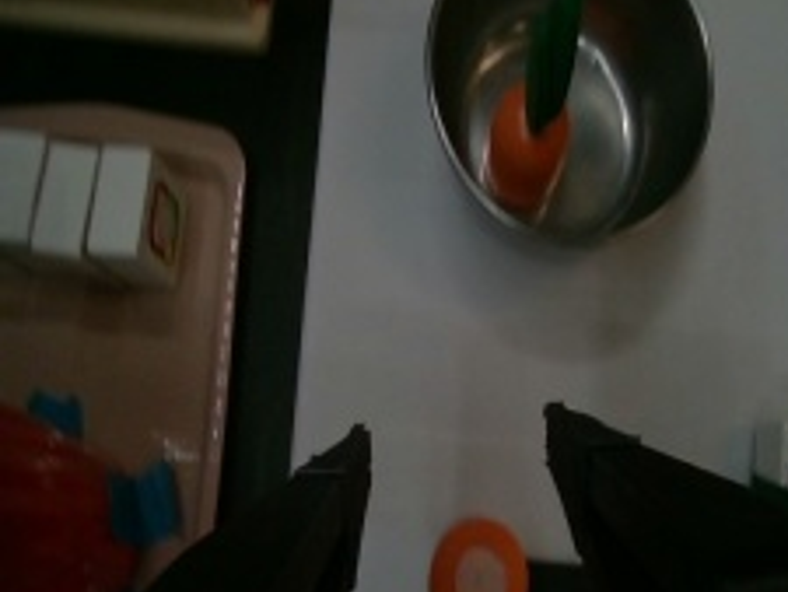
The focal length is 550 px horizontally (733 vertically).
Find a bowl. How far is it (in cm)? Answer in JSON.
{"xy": [639, 103], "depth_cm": 26.4}
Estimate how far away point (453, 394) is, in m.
0.26
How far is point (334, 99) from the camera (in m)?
0.28
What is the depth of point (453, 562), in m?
0.21
